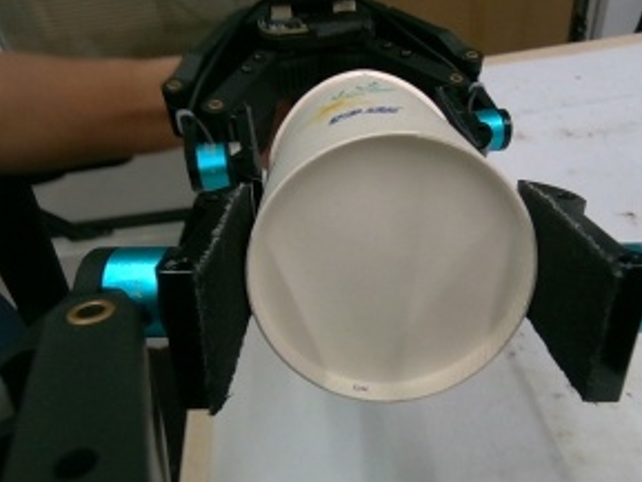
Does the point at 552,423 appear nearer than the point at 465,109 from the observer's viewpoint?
No

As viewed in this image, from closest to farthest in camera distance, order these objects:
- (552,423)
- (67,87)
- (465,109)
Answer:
(465,109) → (552,423) → (67,87)

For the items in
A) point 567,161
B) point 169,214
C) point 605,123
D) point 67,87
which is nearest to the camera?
point 67,87

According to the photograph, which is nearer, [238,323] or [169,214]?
[238,323]

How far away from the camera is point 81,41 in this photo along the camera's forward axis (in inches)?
80.29

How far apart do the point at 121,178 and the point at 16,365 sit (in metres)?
1.913

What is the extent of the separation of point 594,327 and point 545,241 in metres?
0.020

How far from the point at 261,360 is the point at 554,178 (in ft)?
0.792

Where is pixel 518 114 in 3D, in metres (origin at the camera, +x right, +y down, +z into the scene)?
(0.179, -0.114, 0.428)

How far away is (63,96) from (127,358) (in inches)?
12.52

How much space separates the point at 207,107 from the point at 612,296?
13.6cm

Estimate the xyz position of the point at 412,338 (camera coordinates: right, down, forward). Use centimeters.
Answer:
(1.7, 1.8, 8.8)

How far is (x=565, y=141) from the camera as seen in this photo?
1.244ft

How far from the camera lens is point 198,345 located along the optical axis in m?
0.075

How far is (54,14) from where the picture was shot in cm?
197.1

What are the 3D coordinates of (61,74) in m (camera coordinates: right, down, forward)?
(-0.170, -0.109, 0.325)

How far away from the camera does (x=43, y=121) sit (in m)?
0.329

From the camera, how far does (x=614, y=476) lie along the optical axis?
0.570ft

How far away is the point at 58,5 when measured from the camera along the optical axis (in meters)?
1.955

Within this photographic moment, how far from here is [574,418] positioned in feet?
0.637

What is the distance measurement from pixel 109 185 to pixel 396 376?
189.8 centimetres

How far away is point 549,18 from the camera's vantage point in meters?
1.787
